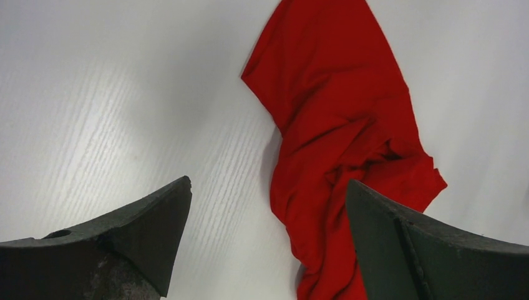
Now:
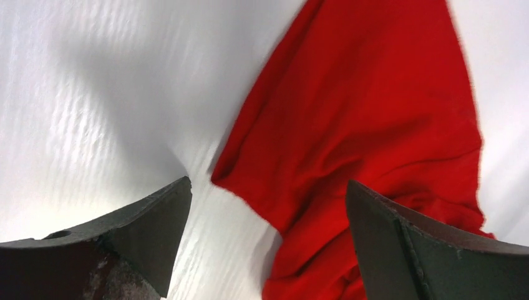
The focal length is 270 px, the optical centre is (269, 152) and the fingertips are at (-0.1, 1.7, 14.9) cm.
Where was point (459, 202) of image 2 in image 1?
[410, 144]
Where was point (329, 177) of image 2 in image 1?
[311, 91]
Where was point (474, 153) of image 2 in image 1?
[406, 95]
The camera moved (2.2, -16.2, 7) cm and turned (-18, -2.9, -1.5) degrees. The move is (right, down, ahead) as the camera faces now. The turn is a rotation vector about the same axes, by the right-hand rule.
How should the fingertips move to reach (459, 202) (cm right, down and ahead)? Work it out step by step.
Same point in image 1: (410, 144)
Lens distortion: small
Corrected for the turn = (410, 144) rotated by (18, 2.9, 1.5) degrees = (439, 58)
Parallax in y = 58 - 202 = -144 px
Pixels from centre = 58 - 152 = -94 px
Depth = (focal length * move down - pixels from centre * move ahead) / parallax = (270 * (-16.2) - (-94) * 7) / (-144) = (-4374 - (-658)) / (-144) = -3716 / (-144) = 25.8 cm
Right of the camera ≈ 18.4 cm
Down from the camera ≈ 4.9 cm
Offset = (right, down, depth) - fingertips = (18.4, 4.9, 25.8) - (-0.1, 1.7, 14.9) = (18.5, 3.2, 10.9) cm
Between the fingers? no
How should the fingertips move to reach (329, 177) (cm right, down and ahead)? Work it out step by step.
Same point in image 1: (311, 91)
Lens distortion: small
Corrected for the turn = (311, 91) rotated by (18, 2.9, 1.5) degrees = (335, -8)
Parallax in y = -8 - 177 = -185 px
Pixels from centre = -8 - 152 = -160 px
Depth = (focal length * move down - pixels from centre * move ahead) / parallax = (270 * (-16.2) - (-160) * 7) / (-185) = (-4374 - (-1120)) / (-185) = -3254 / (-185) = 17.6 cm
Right of the camera = (x - centre x) * depth / focal length = (329 - 269) * 17.6 / 270 = 3.9 cm
Down from the camera = (y - centre y) * depth / focal length = (177 - 152) * 17.6 / 270 = 1.6 cm
Offset = (right, down, depth) - fingertips = (3.9, 1.6, 17.6) - (-0.1, 1.7, 14.9) = (4.0, -0.1, 2.7) cm
Between the fingers? no
